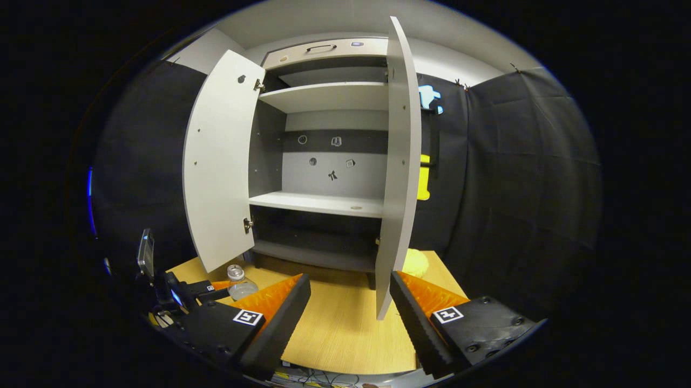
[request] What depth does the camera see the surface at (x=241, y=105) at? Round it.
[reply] 40 cm
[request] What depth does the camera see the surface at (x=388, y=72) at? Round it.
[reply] 36 cm
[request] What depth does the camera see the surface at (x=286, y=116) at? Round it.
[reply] 69 cm
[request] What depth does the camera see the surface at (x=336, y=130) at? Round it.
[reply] 67 cm
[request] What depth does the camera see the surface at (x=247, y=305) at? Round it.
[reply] 8 cm
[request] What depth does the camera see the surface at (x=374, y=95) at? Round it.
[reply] 49 cm
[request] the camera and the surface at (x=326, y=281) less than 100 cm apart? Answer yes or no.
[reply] Yes
